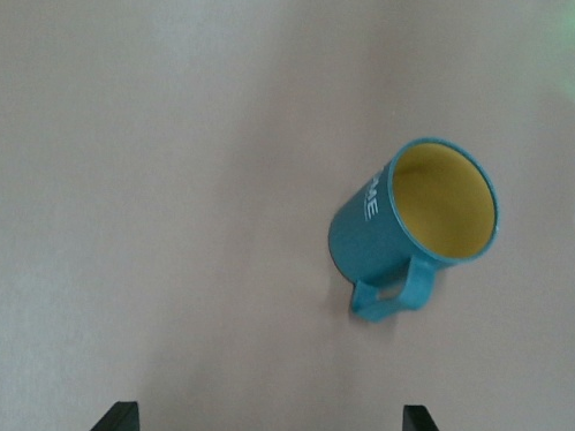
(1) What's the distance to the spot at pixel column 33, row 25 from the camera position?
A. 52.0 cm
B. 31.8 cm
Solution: B. 31.8 cm
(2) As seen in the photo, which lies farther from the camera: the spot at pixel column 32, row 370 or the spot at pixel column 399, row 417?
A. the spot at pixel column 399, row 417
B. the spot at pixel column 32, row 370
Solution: A. the spot at pixel column 399, row 417
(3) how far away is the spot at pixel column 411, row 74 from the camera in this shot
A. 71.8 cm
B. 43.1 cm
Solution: B. 43.1 cm
